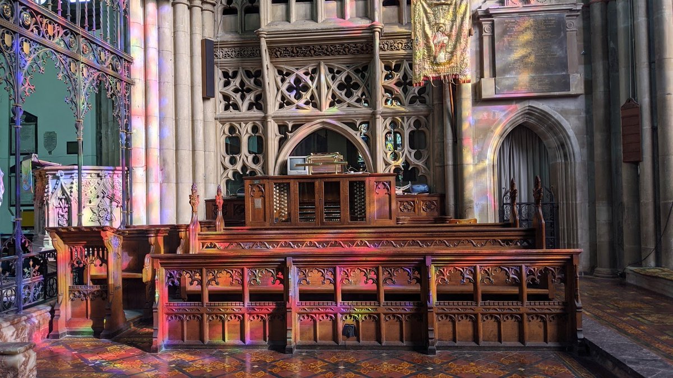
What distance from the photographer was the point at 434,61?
855 centimetres

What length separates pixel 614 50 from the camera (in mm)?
8406

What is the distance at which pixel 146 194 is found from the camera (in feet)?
27.6

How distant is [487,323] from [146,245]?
4.27 m

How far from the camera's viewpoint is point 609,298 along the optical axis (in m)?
6.19

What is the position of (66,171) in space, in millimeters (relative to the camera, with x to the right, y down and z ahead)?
(-4514, -291, 7480)

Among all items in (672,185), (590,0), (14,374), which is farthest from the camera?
(590,0)

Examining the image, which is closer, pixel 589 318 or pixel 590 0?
pixel 589 318

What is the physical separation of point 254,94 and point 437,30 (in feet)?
13.5

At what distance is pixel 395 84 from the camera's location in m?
9.77

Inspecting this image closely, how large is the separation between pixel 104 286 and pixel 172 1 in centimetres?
633

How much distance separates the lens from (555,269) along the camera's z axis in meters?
4.07

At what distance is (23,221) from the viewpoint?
34.1 ft

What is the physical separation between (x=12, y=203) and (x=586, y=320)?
1257 cm

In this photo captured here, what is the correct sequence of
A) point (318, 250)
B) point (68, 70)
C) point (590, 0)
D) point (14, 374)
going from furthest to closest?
point (590, 0), point (68, 70), point (318, 250), point (14, 374)

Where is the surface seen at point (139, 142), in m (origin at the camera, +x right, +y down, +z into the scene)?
(-3.63, -0.86, 8.27)

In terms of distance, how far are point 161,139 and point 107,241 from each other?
4.12 metres

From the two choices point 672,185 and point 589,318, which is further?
point 672,185

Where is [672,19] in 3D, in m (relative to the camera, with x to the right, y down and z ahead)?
(5.61, -2.83, 7.48)

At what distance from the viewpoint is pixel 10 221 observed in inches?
427

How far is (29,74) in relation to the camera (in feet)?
16.6

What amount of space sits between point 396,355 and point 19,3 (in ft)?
17.7

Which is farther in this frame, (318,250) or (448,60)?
(448,60)
